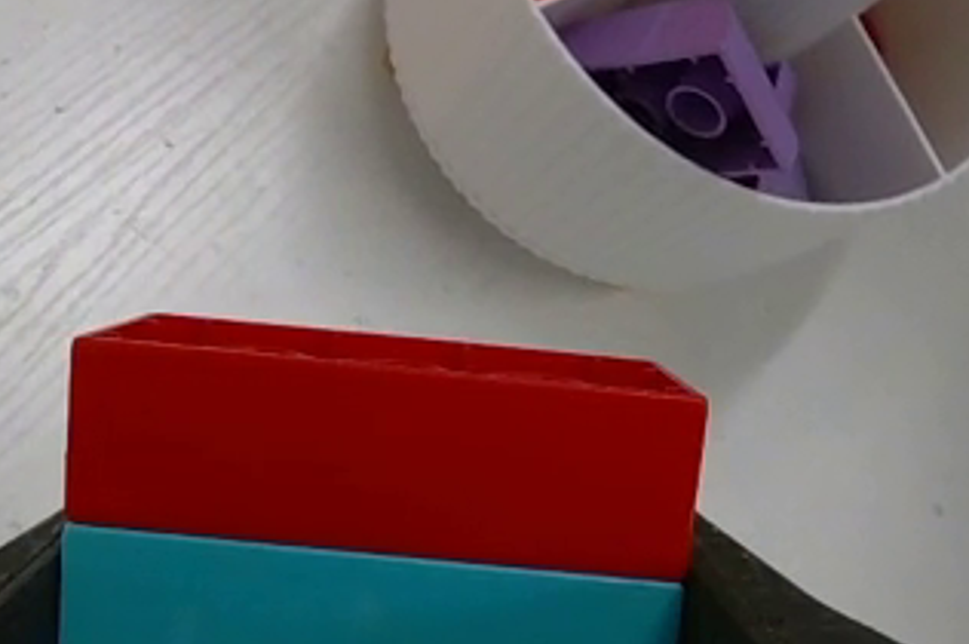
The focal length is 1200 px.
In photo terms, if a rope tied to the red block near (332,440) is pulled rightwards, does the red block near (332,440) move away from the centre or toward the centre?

toward the centre

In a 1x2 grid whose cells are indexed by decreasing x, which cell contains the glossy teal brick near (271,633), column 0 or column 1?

column 1

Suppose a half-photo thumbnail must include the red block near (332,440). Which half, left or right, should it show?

left

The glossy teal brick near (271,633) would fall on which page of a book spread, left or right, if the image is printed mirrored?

right

